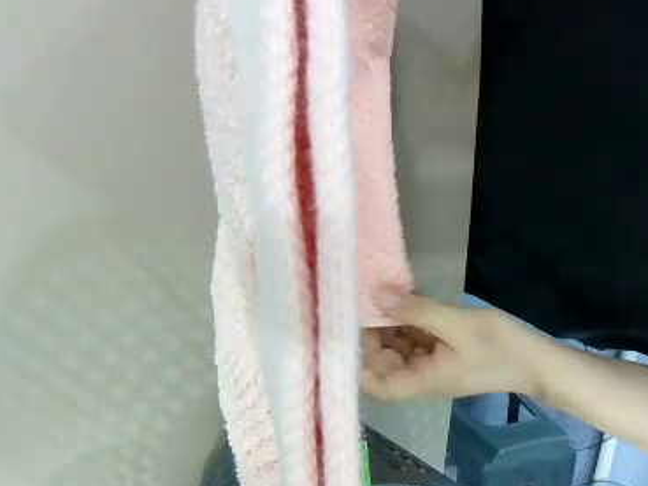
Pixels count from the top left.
Is the spot at [381, 428] or is the spot at [50, 204] the farther one from the camera?
(A) the spot at [381, 428] (B) the spot at [50, 204]
A
Is the spot at [504, 204] or is the spot at [601, 134] the farther one from the camera?
(A) the spot at [601, 134] (B) the spot at [504, 204]
B
Can you tell how far the spot at [88, 134] is from the camera?
(A) 480 mm (B) 912 mm (C) 252 mm
A
The spot at [2, 302] — depth?
(A) 1016 mm (B) 1489 mm (C) 693 mm (D) 473 mm
D
Depth to the spot at [146, 253], please.
(A) 938 mm (B) 507 mm (C) 274 mm
B
